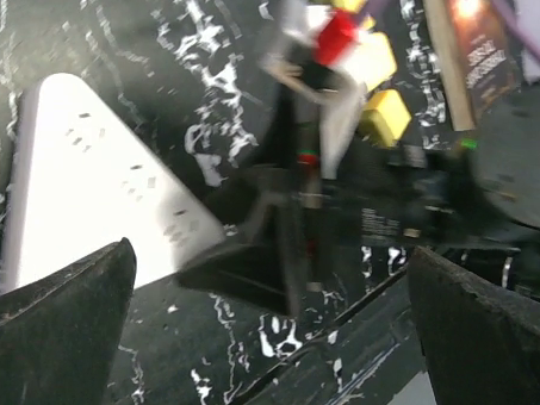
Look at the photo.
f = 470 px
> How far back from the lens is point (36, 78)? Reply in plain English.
As far as I can tell, point (36, 78) is 27.2 cm from the camera.
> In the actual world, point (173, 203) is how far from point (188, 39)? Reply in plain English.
The distance of point (173, 203) from point (188, 39) is about 12.1 cm.
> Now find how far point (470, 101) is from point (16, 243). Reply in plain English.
Point (470, 101) lies at a distance from point (16, 243) of about 48.1 cm.
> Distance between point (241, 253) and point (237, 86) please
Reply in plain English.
From point (241, 253) to point (237, 86) it is 15.3 cm.
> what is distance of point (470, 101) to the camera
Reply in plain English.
Point (470, 101) lies at roughly 52.9 cm from the camera.
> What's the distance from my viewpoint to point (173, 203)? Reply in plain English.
From the viewpoint of this photo, point (173, 203) is 29.7 cm away.
